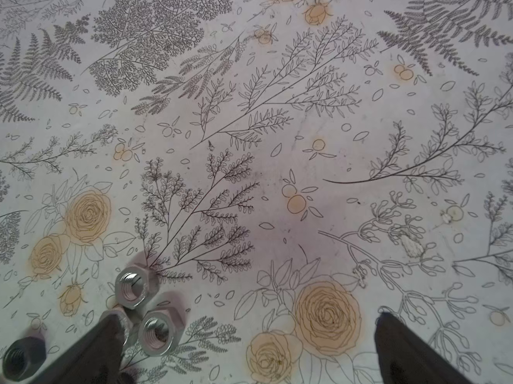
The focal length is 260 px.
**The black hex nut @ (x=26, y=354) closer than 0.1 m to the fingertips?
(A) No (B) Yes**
(A)

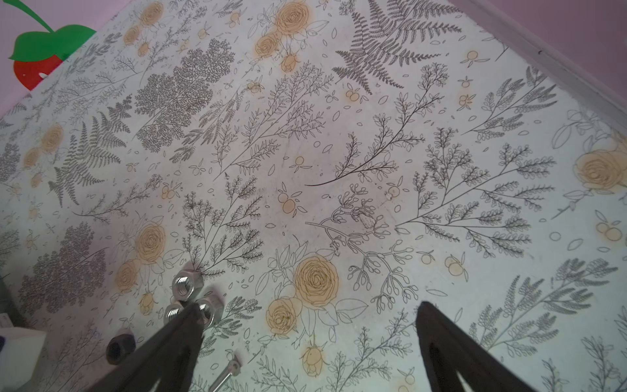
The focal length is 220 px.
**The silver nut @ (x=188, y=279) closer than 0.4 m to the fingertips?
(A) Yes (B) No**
(A)

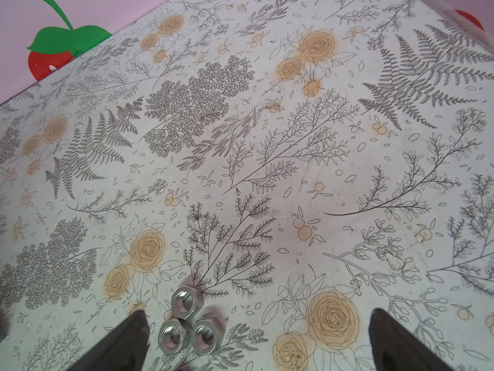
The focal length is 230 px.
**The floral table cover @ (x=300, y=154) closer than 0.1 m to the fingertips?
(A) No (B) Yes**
(A)

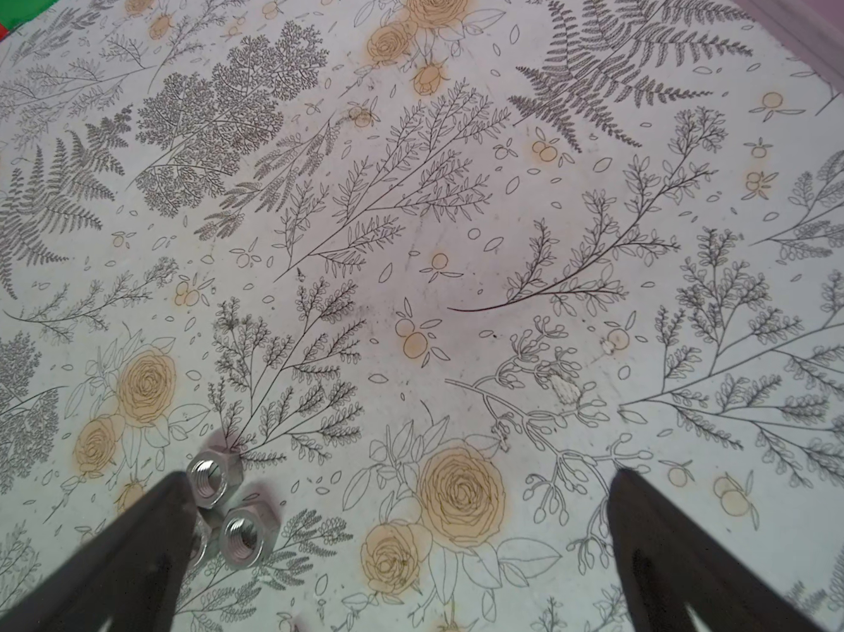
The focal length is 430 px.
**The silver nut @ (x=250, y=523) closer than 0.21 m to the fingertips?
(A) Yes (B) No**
(A)

